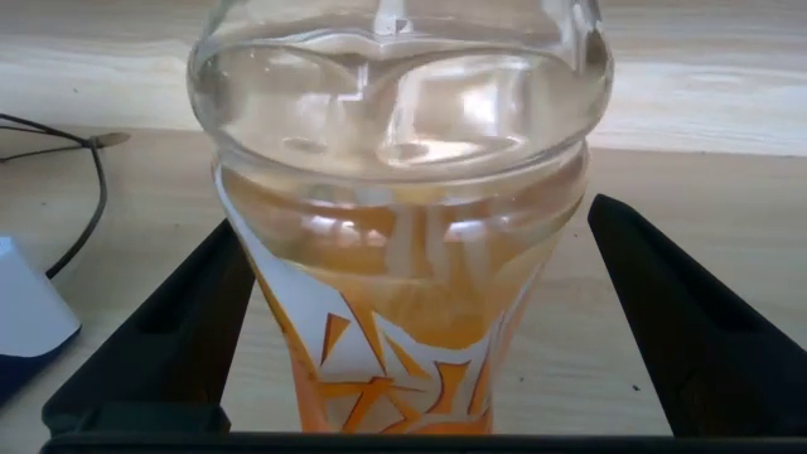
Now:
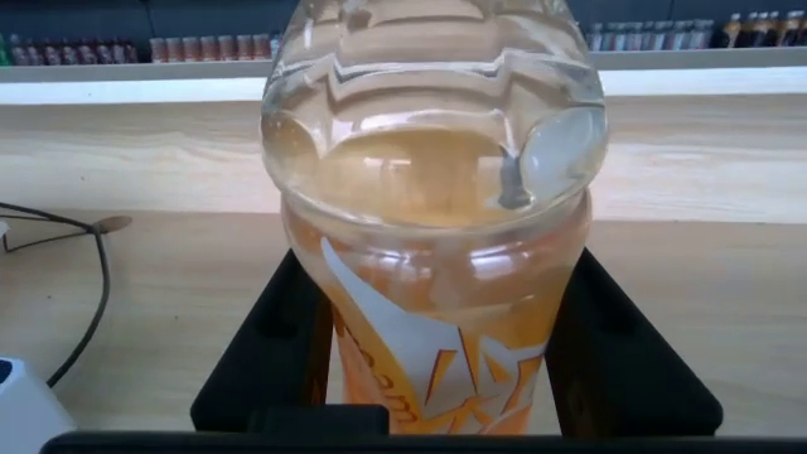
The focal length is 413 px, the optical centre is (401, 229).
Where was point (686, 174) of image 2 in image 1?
[721, 100]
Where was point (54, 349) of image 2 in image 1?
[51, 250]
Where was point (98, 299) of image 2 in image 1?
[95, 207]
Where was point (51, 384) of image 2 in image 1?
[50, 275]
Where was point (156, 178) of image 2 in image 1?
[155, 92]
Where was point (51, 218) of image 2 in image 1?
[47, 131]
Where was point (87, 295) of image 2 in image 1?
[85, 204]
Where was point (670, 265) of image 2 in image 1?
[694, 193]
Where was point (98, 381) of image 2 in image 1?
[96, 280]
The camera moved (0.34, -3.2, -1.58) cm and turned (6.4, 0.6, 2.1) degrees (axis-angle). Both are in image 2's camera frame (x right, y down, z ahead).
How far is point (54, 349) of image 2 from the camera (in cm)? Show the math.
Match in image 1: (51, 250)
Lens distortion: small
Corrected for the turn = (51, 250) rotated by (-6.4, -0.6, -2.1) degrees = (40, 310)
Shift in y = 310 - 349 = -39 px
Pixels from centre = 310 - 229 = 81 px
Depth = (focal length * move down - pixels from centre * move ahead) / shift = (413 * (-3.2) - 81 * (-1.58)) / (-39) = (-1321.6 - (-127.98)) / (-39) = -1193.62 / (-39) = 30.6 cm
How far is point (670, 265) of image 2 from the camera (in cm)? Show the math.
Match in image 1: (694, 193)
Lens distortion: small
Corrected for the turn = (694, 193) rotated by (-6.4, -0.6, -2.1) degrees = (685, 229)
Shift in y = 229 - 265 = -36 px
Pixels from centre = 229 - 229 = 0 px
Depth = (focal length * move down - pixels from centre * move ahead) / shift = (413 * (-3.2) - 0 * (-1.58)) / (-36) = (-1321.6 - 0) / (-36) = -1321.6 / (-36) = 36.7 cm
